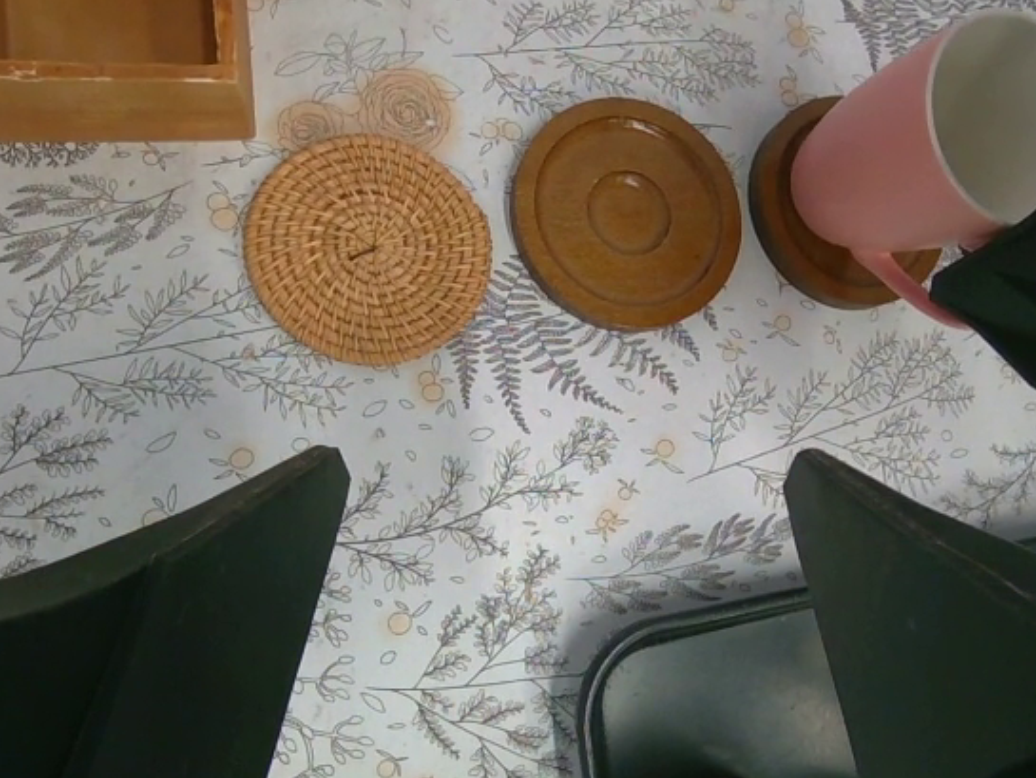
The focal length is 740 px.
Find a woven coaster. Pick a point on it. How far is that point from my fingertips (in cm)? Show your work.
Where the fingertips would meet: pixel (564, 464), depth ≈ 14.9 cm
Woven coaster: pixel (369, 252), depth ≈ 30.6 cm
Ahead = object depth - fingertip depth = 30.6 - 14.9 = 15.7 cm
Right of the fingertips ≈ -8.5 cm
Down from the fingertips ≈ -6.8 cm
Total distance = sqrt(ahead^2 + right^2 + down^2) = sqrt(15.7^2 + (-8.5)^2 + (-6.8)^2) = 19.1 cm
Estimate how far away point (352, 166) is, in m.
0.309
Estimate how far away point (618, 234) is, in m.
0.338
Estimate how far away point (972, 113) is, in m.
0.310
